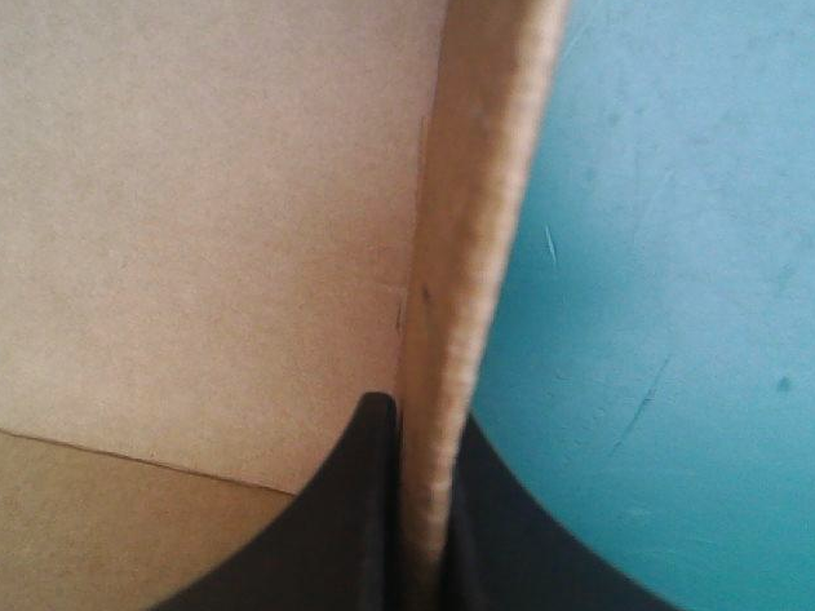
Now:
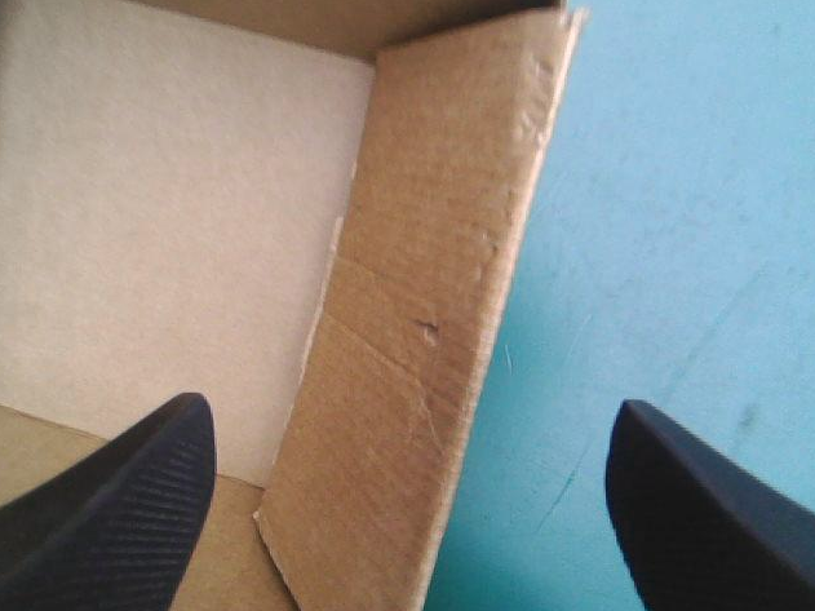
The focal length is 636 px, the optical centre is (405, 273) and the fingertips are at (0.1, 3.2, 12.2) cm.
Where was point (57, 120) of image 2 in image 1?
out of view
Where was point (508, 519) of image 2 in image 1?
[562, 454]
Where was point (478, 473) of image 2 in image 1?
[516, 398]
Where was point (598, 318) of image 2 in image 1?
[682, 175]
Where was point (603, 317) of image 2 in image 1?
[689, 173]
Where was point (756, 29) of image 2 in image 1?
out of view
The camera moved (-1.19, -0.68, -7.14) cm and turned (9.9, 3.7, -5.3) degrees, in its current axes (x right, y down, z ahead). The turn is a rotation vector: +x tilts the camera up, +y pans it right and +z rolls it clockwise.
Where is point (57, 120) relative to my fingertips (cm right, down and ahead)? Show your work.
Same point in image 1: out of view, so can't triangulate
Estimated depth ~ 25.3 cm
Right of the camera ~ -13.7 cm
Down from the camera ~ -6.0 cm
From the fingertips = (right, down, depth) - fingertips = (-13.7, -6.0, 25.3) - (0.1, 3.2, 12.2) = (-13.8, -9.2, 13.1) cm
Is that point where the fingertips would close? no
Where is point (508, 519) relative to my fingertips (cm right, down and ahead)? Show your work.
Same point in image 1: (562, 454)
Lens distortion: small
Without the rotation = (562, 454) rotated by (-9.9, -3.7, 5.3) degrees = (505, 590)
Parallax in y = 590 - 519 = 71 px
Pixels from centre = 590 - 273 = 317 px
Depth = (focal length * move down - pixels from centre * move ahead) / parallax = (636 * (-0.68) - 317 * (-7.14)) / 71 = (-432.48 - (-2263.38)) / 71 = 1830.9 / 71 = 25.8 cm
Right of the camera = (x - centre x) * depth / focal length = (508 - 405) * 25.8 / 636 = 4.2 cm
Down from the camera = (y - centre y) * depth / focal length = (519 - 273) * 25.8 / 636 = 10.0 cm
From the fingertips = (right, down, depth) - fingertips = (4.2, 10.0, 25.8) - (0.1, 3.2, 12.2) = (4.1, 6.8, 13.6) cm
Is that point where the fingertips would close? no
